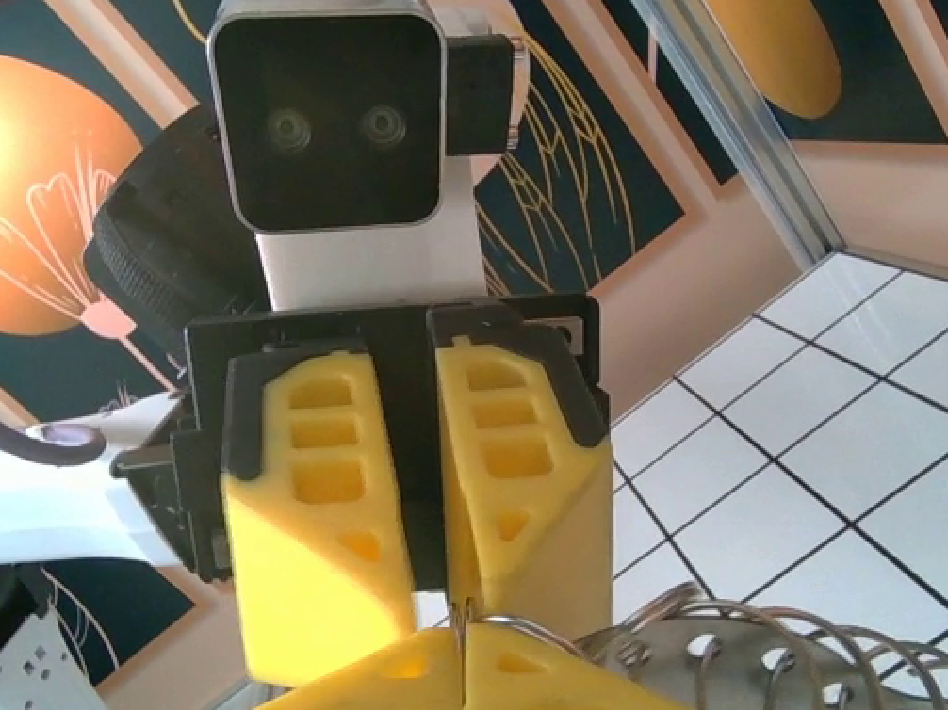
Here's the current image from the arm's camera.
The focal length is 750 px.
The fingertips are 12.7 in off the table.
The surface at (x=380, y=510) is 13.3 in above the table.
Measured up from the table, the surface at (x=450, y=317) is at 13.4 in.
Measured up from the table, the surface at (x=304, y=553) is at 13.5 in.
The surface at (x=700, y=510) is 0.0 in above the table.
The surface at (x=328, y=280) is 14.2 in above the table.
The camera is 14.9 in above the table.
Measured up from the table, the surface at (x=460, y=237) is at 13.7 in.
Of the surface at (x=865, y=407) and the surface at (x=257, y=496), the surface at (x=865, y=407) is lower.
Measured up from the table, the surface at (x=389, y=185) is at 14.5 in.
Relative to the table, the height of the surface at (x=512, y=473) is 12.8 in.
